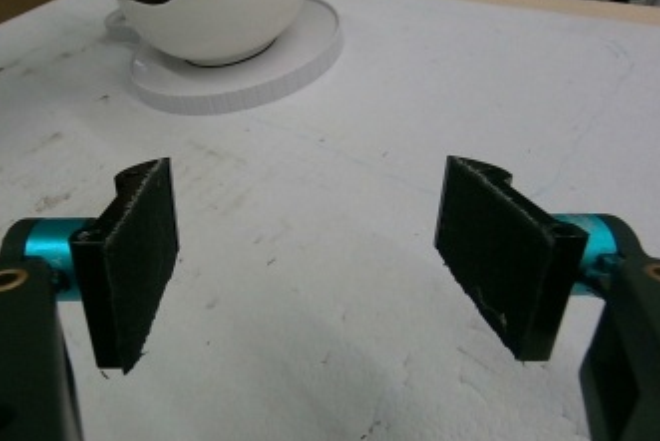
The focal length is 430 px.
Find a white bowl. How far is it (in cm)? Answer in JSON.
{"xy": [230, 10], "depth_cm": 25.8}
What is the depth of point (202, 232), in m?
0.216
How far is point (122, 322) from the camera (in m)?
0.080
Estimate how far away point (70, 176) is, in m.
0.269
